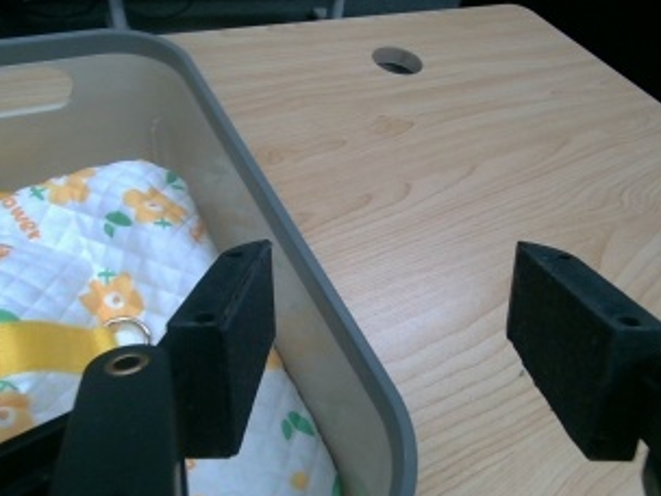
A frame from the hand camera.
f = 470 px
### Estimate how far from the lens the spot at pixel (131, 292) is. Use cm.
22.2 cm

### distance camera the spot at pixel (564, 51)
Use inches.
20.5 in

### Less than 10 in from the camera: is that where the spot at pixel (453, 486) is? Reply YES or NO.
YES

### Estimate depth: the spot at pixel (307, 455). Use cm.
18.9 cm

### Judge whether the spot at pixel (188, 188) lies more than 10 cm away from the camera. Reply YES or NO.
YES

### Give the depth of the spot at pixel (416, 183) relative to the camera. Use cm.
34.3 cm

